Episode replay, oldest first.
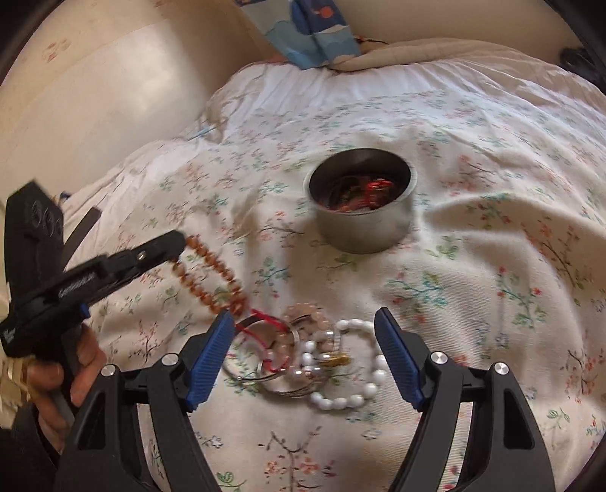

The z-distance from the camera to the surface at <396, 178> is 8.1in.
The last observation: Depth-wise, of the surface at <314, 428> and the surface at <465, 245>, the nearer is the surface at <314, 428>.
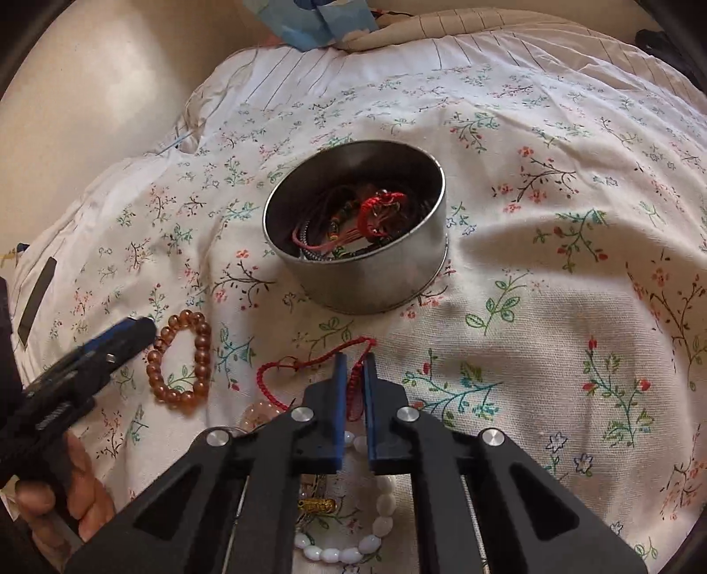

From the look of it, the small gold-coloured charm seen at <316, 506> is 3.2in from the camera.
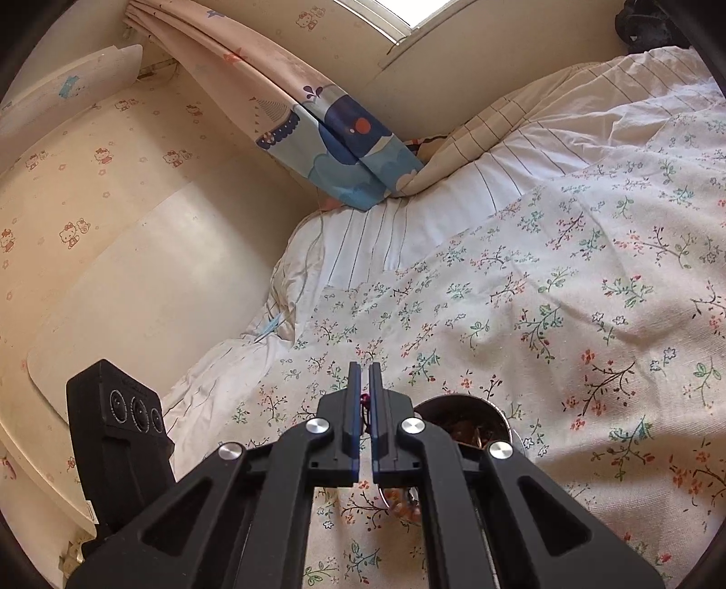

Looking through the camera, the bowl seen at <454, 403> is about 7.4in away.
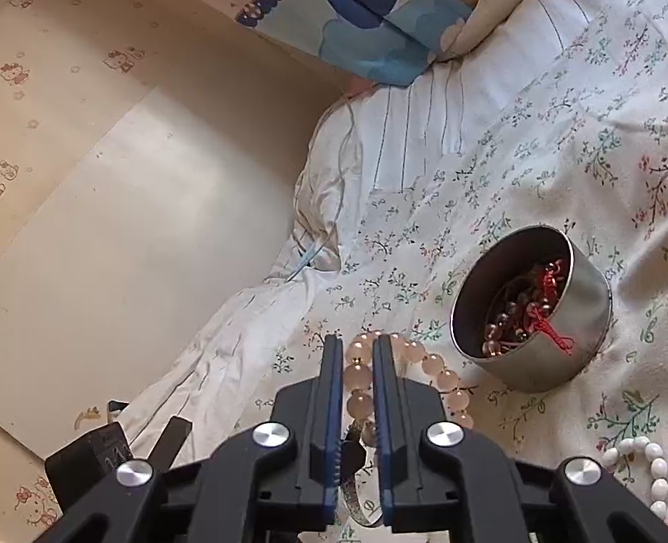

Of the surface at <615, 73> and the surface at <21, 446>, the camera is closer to the surface at <615, 73>.
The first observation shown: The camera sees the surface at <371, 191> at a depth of 7.1in.
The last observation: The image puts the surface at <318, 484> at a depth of 2.8in.
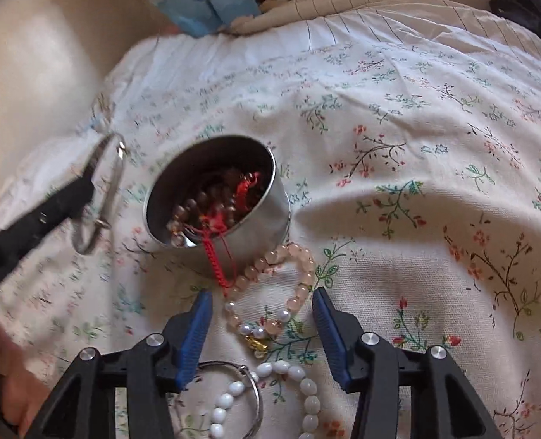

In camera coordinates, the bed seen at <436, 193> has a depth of 4.1in.
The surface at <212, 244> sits 5.0in from the camera.
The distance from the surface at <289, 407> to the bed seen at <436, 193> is 5.3in.
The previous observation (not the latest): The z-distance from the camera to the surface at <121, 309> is 34.5in.
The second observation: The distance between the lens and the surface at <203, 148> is 16.0in.
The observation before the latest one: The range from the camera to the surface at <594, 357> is 8.6in.
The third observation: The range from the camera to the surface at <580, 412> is 5.1in.
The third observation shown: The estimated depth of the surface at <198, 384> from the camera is 21.6in.
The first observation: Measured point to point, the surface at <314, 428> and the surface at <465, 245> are 6.7in apart.
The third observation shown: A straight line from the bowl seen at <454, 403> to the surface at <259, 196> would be 44.1in long.
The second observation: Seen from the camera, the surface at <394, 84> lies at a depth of 12.0in.
